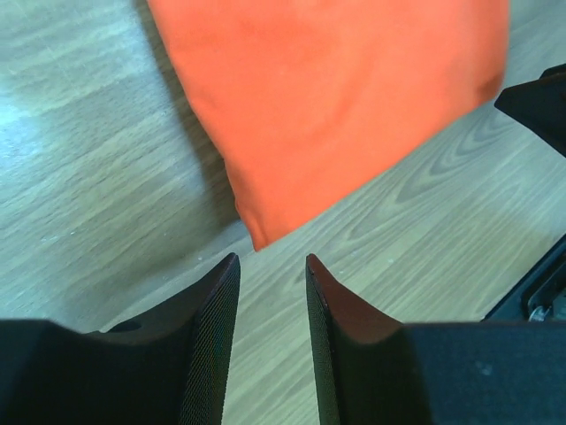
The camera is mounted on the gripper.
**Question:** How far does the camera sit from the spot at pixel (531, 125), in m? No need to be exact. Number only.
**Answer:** 0.20

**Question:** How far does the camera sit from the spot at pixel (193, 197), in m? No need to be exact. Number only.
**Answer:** 0.17

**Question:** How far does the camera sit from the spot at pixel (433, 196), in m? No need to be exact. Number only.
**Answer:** 0.26

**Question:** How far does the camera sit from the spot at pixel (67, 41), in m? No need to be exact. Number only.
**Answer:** 0.13

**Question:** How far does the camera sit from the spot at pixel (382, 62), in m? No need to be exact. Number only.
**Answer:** 0.19

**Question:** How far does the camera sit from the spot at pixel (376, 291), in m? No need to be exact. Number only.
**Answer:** 0.25

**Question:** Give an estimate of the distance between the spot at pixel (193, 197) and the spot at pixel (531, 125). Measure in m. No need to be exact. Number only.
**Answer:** 0.20

